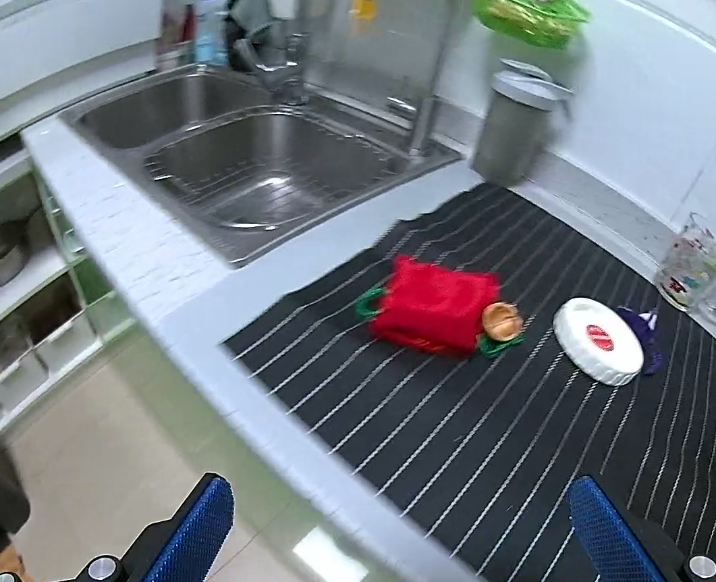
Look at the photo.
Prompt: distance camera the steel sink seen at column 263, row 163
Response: Roughly 709 millimeters.

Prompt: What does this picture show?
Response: A kitchen counter with a double metal sink and a dark striped mat holding a red cloth-like item, a small tan round object and a white round dish-like object, with two blue gripper fingers in front.

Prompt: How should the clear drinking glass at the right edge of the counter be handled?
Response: Grip it gently around its sides and keep it steady, since glass can break if squeezed or dropped.

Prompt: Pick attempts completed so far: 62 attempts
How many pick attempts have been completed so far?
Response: 62 attempts

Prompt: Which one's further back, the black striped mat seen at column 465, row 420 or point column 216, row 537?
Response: The black striped mat seen at column 465, row 420.

